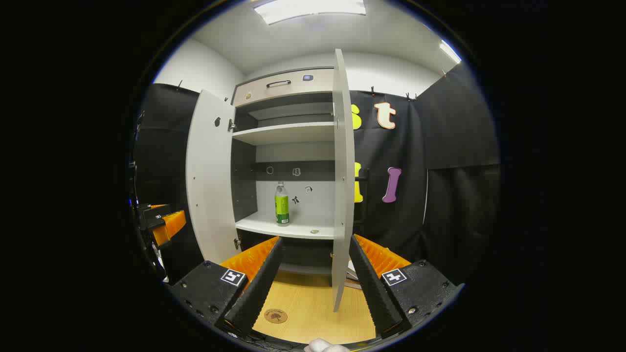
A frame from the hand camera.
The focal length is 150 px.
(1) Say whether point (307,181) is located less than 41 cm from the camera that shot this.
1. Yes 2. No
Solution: 2. No
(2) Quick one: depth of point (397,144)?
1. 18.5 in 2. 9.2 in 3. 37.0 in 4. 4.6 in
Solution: 3. 37.0 in
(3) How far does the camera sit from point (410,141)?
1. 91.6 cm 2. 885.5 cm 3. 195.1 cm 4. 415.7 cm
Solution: 1. 91.6 cm
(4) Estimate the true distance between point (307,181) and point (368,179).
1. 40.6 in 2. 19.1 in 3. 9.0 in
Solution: 2. 19.1 in
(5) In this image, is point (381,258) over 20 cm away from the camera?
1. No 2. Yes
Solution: 1. No
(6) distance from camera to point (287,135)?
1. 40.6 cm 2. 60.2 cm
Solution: 2. 60.2 cm
